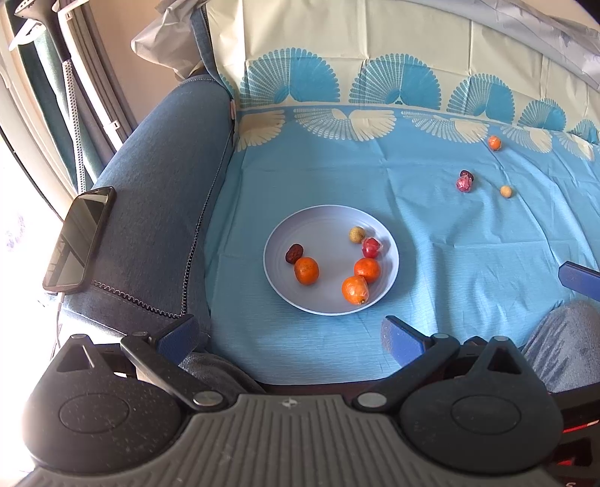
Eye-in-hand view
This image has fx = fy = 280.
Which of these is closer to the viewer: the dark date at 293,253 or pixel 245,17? That's the dark date at 293,253.
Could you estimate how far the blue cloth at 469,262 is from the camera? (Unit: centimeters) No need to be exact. It's roughly 39 cm from the lens.
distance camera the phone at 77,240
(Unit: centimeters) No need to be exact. I'd estimate 27 cm.
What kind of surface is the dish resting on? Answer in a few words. A blue patterned fabric cover
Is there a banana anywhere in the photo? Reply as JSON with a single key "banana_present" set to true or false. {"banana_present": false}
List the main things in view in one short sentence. There is a plate with small orange, red and pale fruits, a few loose fruits, a phone on a padded armrest, and part of a black gripper.
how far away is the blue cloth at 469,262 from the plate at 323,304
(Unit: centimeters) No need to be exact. About 25 cm, straight-line.
